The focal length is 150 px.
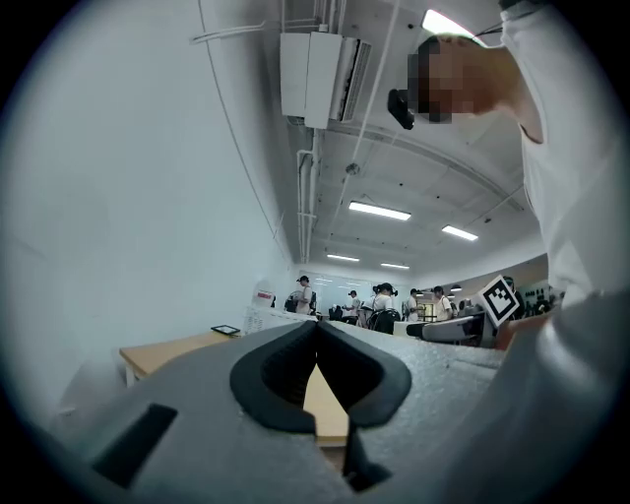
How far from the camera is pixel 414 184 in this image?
8.897 ft

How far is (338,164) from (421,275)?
17.858 ft

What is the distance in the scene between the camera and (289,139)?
187.8 cm

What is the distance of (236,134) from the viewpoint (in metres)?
0.912

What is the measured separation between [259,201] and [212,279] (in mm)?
1067

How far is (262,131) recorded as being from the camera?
1335 mm

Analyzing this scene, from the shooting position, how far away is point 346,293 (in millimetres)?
5236

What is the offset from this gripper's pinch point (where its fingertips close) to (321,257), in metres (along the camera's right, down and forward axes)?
(0.235, 0.260, 5.541)

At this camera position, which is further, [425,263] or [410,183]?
[425,263]

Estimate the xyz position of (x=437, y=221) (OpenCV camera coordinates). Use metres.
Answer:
(3.571, -0.795, 3.592)

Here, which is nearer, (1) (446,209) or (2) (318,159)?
(2) (318,159)

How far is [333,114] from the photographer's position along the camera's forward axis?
1268 mm

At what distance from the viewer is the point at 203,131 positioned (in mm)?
606

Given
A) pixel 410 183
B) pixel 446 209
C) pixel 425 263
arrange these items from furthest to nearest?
pixel 425 263 > pixel 446 209 > pixel 410 183

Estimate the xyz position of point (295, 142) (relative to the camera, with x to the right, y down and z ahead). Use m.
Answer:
(-0.311, -1.737, 2.101)

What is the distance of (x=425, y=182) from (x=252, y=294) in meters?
3.894

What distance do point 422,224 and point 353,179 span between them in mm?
2691

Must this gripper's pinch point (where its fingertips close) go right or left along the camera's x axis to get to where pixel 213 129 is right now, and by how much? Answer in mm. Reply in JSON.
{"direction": "left", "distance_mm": 647}

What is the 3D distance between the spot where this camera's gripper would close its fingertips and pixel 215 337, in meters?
1.074

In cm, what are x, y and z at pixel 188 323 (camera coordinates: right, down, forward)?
(-86.7, 51.0, 77.6)

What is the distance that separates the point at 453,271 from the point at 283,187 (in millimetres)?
6128

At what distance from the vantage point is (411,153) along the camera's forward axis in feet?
6.065

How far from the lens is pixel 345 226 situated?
189.21 inches

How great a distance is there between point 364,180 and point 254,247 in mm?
2592

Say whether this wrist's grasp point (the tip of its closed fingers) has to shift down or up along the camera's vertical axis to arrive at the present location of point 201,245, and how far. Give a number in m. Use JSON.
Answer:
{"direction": "up", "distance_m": 0.078}

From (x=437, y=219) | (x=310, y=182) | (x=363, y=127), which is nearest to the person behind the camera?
(x=363, y=127)
